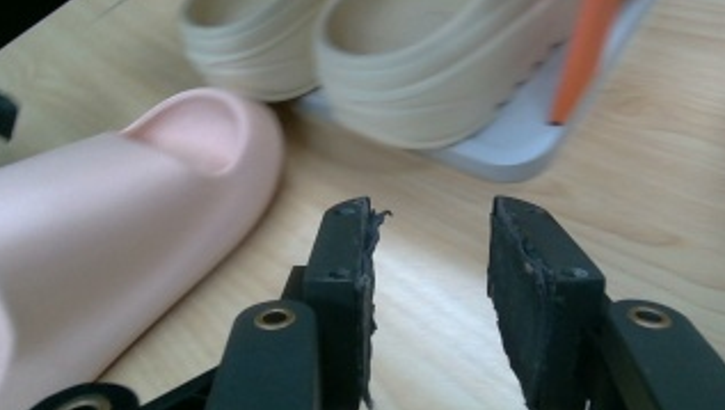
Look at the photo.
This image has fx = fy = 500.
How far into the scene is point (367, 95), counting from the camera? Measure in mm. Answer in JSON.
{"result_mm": 209}
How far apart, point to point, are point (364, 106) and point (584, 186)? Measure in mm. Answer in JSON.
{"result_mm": 101}
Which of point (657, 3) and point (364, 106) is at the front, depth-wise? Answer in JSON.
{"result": "point (364, 106)"}
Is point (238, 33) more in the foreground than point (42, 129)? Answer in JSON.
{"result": true}
